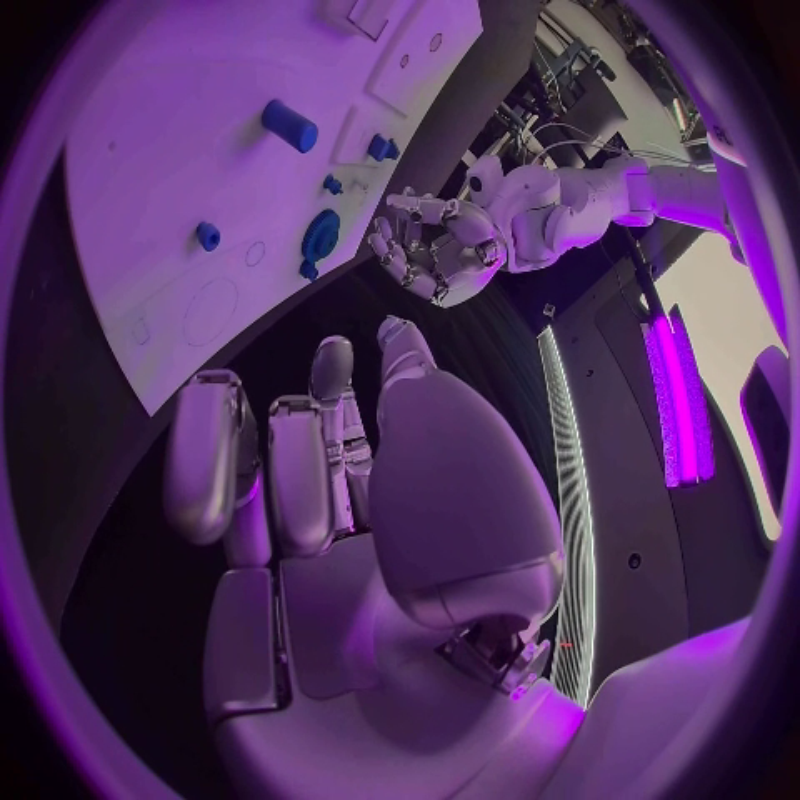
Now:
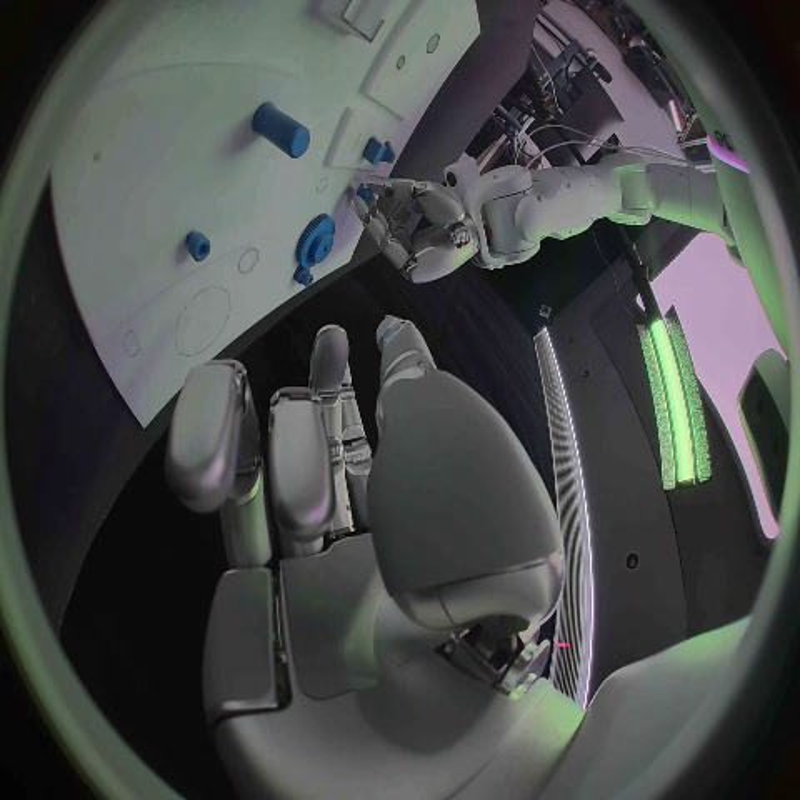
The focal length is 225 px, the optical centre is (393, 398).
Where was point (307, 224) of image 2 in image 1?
[313, 219]
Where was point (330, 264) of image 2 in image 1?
[335, 259]
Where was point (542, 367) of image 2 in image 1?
[545, 365]
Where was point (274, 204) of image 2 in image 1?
[281, 198]
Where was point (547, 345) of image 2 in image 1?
[550, 343]
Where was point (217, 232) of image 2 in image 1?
[227, 224]
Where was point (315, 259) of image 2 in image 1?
[320, 254]
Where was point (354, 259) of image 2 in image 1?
[358, 255]
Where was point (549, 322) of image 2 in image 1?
[553, 321]
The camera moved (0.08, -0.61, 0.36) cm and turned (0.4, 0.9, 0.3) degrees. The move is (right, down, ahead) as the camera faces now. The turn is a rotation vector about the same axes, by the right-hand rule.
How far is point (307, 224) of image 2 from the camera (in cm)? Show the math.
Same point in image 1: (313, 219)
Lens distortion: too large to triangulate
Estimated depth ≈ 21.4 cm
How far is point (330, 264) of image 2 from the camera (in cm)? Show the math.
Same point in image 1: (335, 259)
Lens distortion: too large to triangulate
Estimated depth ≈ 34.9 cm
